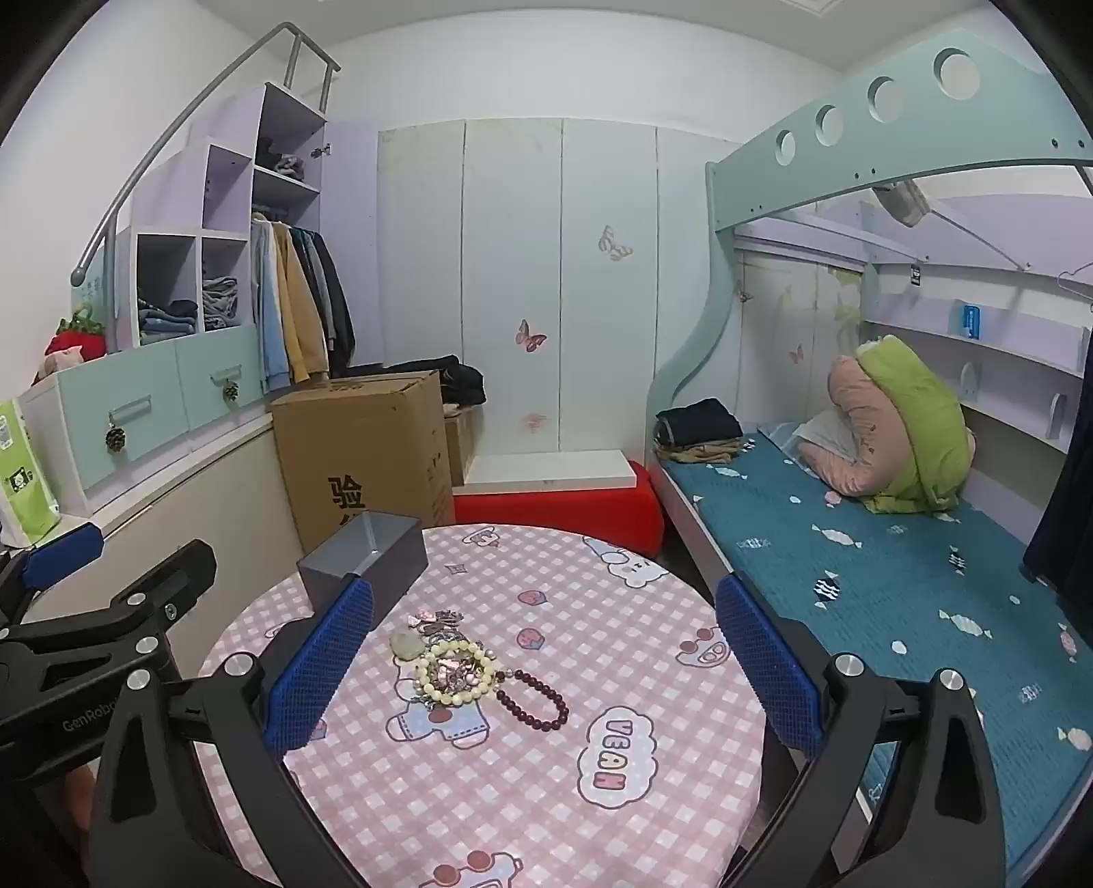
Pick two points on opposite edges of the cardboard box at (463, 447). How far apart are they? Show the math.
Real span ≈ 28.5 cm
Edge pixels: (463, 408), (463, 483)
Span in the image = 483 - 408 = 75 px
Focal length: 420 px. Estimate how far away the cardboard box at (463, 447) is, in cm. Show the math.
Distance from the camera = focal length × real span / span in the image = 420 × 28.5 / 75 = 159.6 cm
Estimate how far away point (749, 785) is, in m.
0.215
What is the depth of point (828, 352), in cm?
167.9
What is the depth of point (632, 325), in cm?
165.2
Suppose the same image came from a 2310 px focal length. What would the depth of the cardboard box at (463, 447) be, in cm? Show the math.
Distance from the camera = focal length × real span / span in the image = 2310 × 28.5 / 75 = 877.8 cm
